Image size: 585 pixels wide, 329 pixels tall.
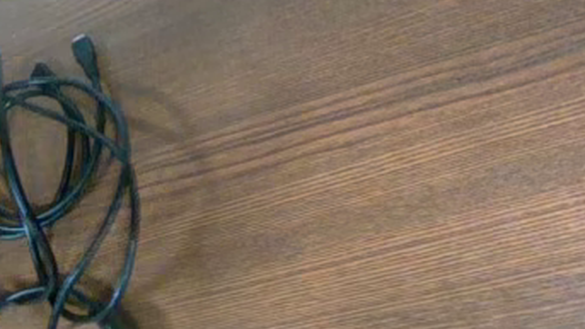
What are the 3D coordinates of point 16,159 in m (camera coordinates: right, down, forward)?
(-0.219, -0.004, 0.428)

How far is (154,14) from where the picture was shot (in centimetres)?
42.7

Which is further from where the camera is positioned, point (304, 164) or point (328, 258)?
point (304, 164)

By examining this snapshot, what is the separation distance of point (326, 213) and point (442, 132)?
3.20 inches

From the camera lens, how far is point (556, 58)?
12.28 inches

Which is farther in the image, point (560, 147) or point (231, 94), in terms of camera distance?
point (231, 94)

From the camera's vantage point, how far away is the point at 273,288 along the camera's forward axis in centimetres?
32.4

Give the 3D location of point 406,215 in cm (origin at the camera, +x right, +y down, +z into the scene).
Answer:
(6.3, 2.9, 31.1)

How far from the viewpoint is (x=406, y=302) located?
29.7 cm

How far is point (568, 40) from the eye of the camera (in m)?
0.31

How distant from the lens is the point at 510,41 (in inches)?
12.73

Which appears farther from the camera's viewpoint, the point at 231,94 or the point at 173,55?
the point at 173,55

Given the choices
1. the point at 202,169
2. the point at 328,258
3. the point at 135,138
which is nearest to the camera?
the point at 328,258

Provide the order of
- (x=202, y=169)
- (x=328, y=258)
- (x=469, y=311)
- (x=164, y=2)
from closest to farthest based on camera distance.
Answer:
(x=469, y=311) → (x=328, y=258) → (x=202, y=169) → (x=164, y=2)

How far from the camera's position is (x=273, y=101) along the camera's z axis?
0.36 m

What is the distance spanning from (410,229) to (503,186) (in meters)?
0.05

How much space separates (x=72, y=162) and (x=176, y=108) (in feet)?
0.30

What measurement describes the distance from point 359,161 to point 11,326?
0.880 ft

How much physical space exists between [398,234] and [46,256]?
0.803ft

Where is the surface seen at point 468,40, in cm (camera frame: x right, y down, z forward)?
(10.4, -7.4, 33.3)

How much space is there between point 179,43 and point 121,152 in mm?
92

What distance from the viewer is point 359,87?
1.139 ft

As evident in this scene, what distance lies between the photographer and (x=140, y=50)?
16.53 inches
